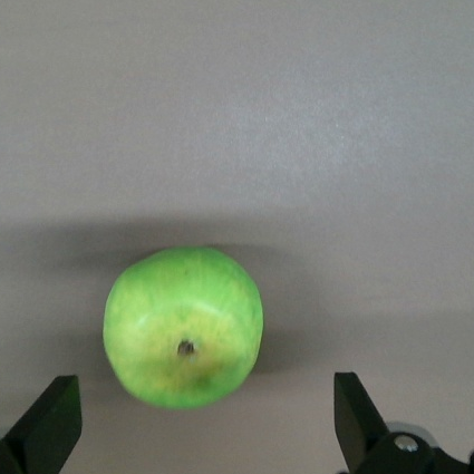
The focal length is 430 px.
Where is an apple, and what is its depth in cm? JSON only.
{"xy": [185, 327], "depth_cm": 18.8}
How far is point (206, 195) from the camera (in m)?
0.244
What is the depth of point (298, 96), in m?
0.238
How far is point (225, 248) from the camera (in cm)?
24.7
